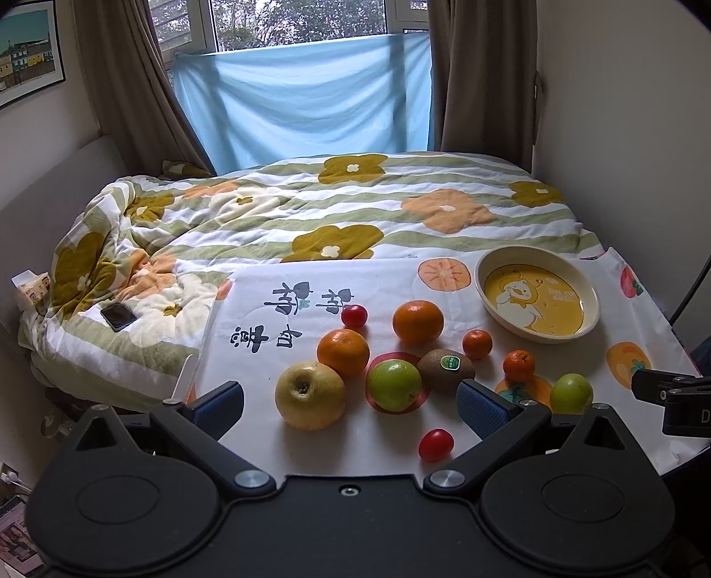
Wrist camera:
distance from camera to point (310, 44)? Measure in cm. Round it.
about 120 cm
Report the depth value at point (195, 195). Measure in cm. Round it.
about 115 cm
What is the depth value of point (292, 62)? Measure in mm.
about 1258 mm
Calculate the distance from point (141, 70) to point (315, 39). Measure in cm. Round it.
about 87 cm
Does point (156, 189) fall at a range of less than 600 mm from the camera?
no
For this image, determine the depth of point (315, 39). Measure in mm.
about 1188 mm
